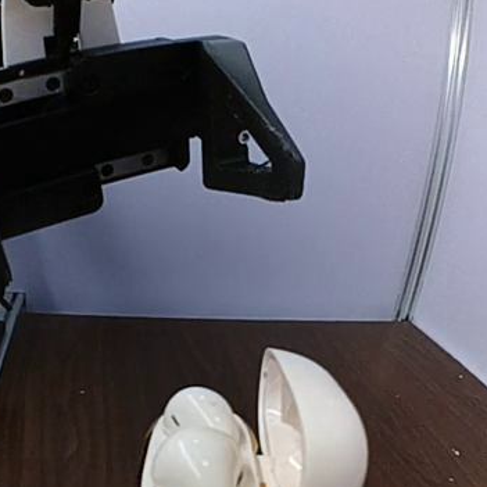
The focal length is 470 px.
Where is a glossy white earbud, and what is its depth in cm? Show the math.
Pixel: (197, 464)
Edge pixels: (153, 466), (239, 478)
Size in pixels = sqrt((239 - 153)**2 + (478 - 466)**2) = 87 px
Real size ~ 1.4 cm
Depth = focal length * real size / size in pixels = 470 * 1.4 / 87 = 7.6 cm
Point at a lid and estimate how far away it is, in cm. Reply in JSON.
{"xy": [314, 444], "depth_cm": 7.3}
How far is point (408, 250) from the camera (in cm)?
85.1
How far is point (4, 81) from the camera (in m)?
0.16
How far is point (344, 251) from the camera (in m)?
0.82
